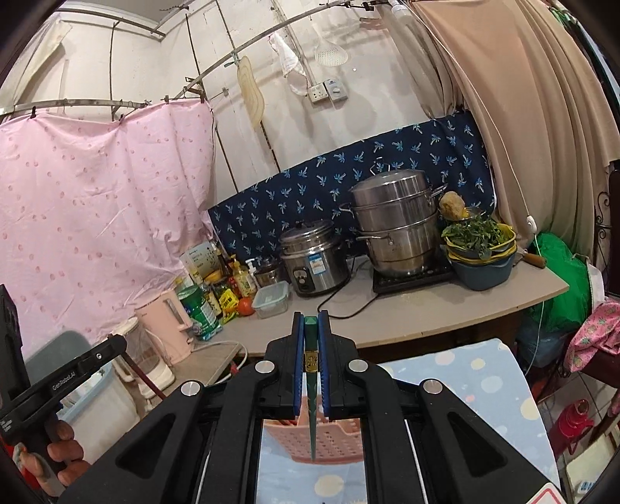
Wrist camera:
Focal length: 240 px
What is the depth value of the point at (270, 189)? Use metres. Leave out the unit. 1.132
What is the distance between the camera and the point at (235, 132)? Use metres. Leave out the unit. 1.175
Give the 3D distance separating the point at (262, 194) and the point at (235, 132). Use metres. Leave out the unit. 0.439
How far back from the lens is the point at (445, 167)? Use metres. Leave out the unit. 0.868
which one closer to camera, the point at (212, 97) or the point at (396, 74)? point at (396, 74)
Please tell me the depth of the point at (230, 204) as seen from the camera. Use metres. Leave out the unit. 1.226
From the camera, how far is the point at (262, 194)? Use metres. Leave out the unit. 1.158
